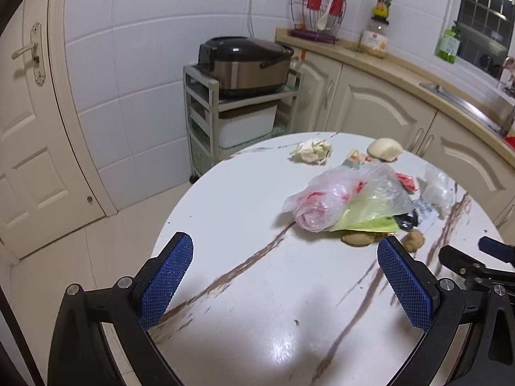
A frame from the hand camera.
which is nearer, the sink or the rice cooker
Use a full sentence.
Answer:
For the sink versus the rice cooker, closer to the camera is the rice cooker.
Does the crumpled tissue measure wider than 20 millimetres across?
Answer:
yes
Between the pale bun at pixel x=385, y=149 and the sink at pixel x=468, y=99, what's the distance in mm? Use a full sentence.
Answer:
The Euclidean distance from the pale bun to the sink measures 1009 millimetres.
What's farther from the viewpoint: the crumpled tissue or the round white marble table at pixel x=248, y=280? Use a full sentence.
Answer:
Comparing the round white marble table and the crumpled tissue, the more distant object is the crumpled tissue.
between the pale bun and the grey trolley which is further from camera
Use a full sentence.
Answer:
Out of the pale bun and the grey trolley, the one further from the camera is the grey trolley.
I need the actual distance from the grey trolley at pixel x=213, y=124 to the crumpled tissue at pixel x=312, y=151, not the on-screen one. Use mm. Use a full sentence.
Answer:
In the real scene, the grey trolley and the crumpled tissue are separated by 578 millimetres, point to point.
